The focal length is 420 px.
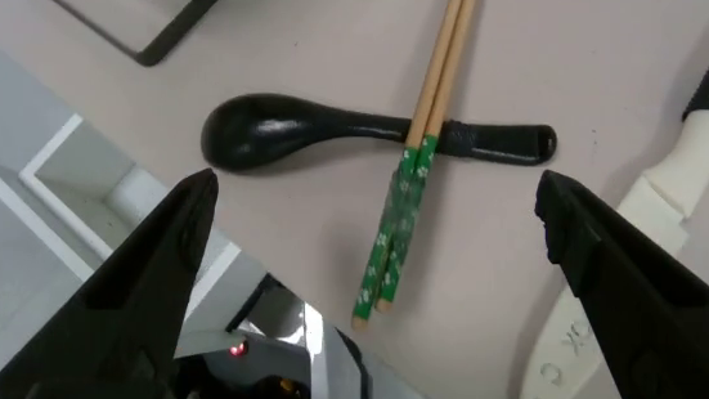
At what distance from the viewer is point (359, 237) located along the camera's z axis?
19.7 centimetres

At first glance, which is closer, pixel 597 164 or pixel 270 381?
pixel 597 164

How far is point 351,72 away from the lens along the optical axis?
22.4 cm

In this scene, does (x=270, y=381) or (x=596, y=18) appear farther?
(x=270, y=381)

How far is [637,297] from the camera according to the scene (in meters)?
0.08

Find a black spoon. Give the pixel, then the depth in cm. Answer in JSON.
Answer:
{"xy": [288, 134], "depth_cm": 18.7}

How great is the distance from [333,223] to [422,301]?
5.4cm

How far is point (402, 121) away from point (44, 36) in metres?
0.23

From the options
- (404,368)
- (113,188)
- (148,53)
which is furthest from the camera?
(113,188)

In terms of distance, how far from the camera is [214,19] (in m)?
0.24

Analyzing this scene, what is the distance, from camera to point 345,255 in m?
0.20

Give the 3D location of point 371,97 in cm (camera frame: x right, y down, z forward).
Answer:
(0.8, -5.3, 21.8)

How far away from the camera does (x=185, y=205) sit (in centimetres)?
9.8

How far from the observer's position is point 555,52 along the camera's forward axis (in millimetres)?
216

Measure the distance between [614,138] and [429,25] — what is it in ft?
0.36

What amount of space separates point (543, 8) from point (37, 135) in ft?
4.43

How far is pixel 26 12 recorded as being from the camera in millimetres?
260

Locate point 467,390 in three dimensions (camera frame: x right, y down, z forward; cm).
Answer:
(4.6, 7.9, 17.4)

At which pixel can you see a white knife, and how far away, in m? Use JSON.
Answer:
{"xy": [680, 173], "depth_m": 0.182}
